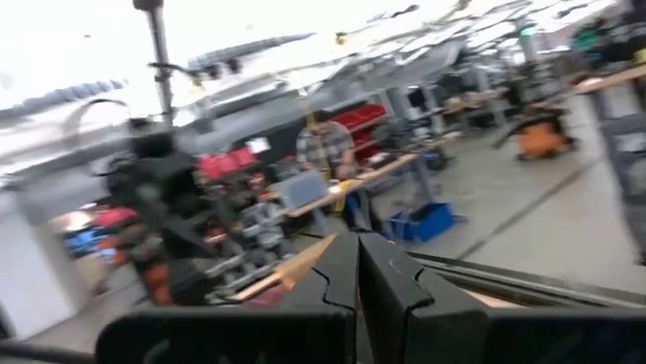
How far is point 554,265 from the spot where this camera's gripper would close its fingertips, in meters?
2.17

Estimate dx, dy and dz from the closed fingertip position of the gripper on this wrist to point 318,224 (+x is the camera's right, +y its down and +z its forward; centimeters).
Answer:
(-6.5, 32.4, 264.5)

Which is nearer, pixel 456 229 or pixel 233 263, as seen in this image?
pixel 233 263

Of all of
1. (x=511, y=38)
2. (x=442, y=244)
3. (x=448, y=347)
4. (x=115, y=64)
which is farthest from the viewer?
(x=511, y=38)

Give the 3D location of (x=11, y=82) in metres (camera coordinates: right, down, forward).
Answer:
(-2.834, -0.918, 2.936)

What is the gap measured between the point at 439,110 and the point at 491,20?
139.6 centimetres

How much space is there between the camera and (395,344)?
0.07 m

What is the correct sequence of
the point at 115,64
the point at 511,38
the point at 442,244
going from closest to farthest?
the point at 442,244, the point at 115,64, the point at 511,38

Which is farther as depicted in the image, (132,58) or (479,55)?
(479,55)

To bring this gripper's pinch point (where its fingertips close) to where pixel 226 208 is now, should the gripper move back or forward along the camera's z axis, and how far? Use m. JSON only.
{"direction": "forward", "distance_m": 0.333}

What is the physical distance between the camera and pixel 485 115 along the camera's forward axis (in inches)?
191.04

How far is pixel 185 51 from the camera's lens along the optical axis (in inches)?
140.23

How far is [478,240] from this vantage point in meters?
2.48

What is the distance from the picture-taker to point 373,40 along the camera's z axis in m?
4.67

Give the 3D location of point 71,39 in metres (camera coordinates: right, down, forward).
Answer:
(-2.249, -1.276, 2.869)

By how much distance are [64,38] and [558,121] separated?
15.980 feet

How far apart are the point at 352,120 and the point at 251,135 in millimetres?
1417

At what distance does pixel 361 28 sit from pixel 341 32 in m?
0.30

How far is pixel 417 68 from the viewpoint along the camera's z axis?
4.83 metres

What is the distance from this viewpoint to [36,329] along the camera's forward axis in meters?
4.11

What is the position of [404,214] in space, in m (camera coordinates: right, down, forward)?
(0.763, 0.295, 3.145)

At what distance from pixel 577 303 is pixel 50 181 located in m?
5.22

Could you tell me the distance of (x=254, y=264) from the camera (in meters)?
2.41

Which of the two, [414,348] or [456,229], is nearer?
[414,348]

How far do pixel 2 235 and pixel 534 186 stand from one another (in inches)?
236.41

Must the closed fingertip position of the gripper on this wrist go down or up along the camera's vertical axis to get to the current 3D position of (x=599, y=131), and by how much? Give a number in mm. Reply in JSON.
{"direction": "up", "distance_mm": 357}

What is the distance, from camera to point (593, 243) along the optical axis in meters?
1.86
